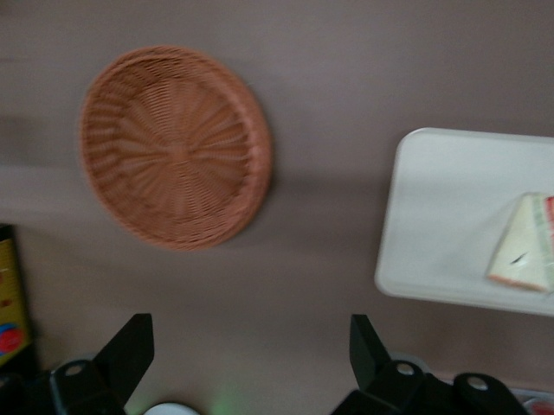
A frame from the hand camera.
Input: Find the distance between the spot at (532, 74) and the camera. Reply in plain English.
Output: It's roughly 44.4 cm from the lens.
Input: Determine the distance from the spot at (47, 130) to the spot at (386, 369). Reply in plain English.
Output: The distance is about 65.1 cm.
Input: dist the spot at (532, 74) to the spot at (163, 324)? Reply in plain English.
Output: Around 71.6 cm, point to point.
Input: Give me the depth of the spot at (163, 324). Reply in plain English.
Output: Around 64.3 cm.
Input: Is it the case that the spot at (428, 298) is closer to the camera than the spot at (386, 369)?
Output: Nope.
